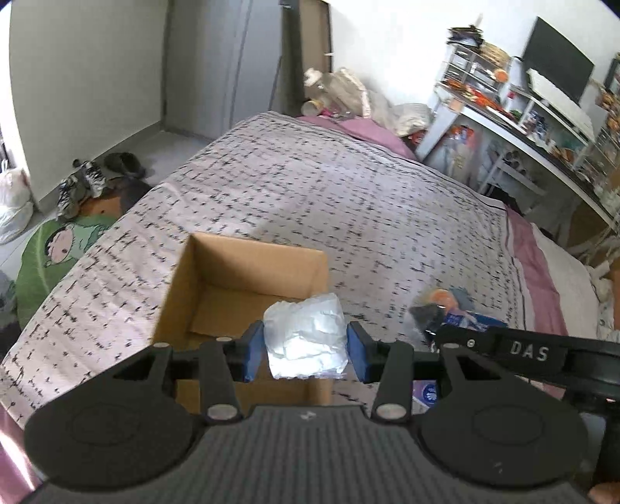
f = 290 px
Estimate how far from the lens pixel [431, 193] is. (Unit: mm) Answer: 644 mm
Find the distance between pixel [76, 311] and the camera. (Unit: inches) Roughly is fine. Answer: 11 in
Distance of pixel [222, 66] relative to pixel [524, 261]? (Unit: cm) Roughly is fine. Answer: 150 cm
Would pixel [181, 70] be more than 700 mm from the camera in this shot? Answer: yes
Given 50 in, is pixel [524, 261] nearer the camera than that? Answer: yes
